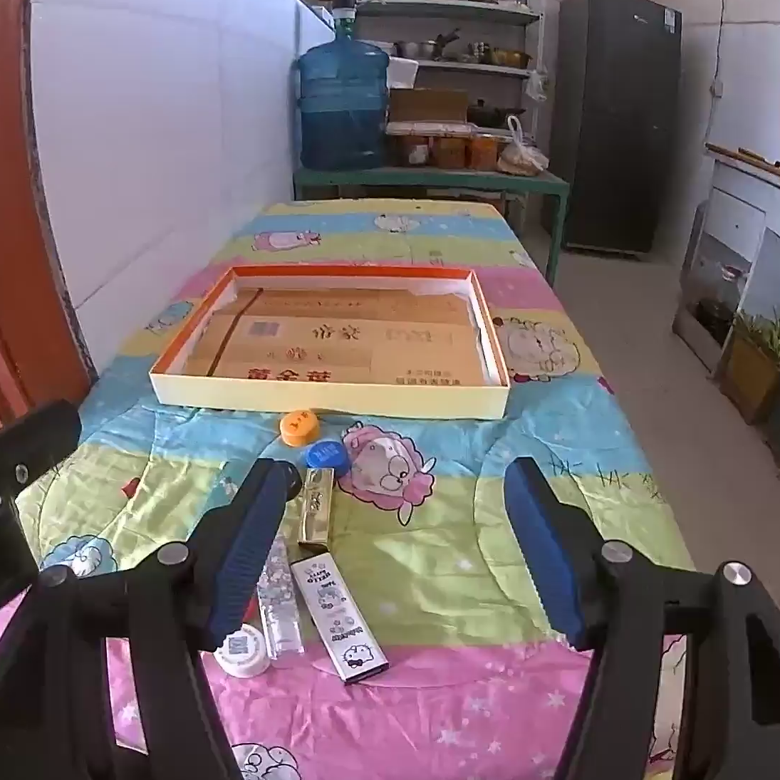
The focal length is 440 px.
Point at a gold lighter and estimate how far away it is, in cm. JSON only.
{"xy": [317, 506], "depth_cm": 25.3}
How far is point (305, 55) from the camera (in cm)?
101.1
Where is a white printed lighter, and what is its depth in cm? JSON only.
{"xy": [338, 617], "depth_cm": 19.9}
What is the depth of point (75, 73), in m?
0.264
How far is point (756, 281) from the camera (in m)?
1.039
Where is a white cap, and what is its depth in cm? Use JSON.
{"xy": [242, 651], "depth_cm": 17.4}
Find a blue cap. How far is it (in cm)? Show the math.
Position in the image: (327, 454)
Opposite edges: (306, 448), (351, 463)
Size in pixels = sqrt((351 - 306)^2 + (463 - 448)^2) = 47 px
Real size ≈ 3.4 cm
Distance from the camera = focal length * real size / size in pixels = 440 * 3.4 / 47 = 31.8 cm
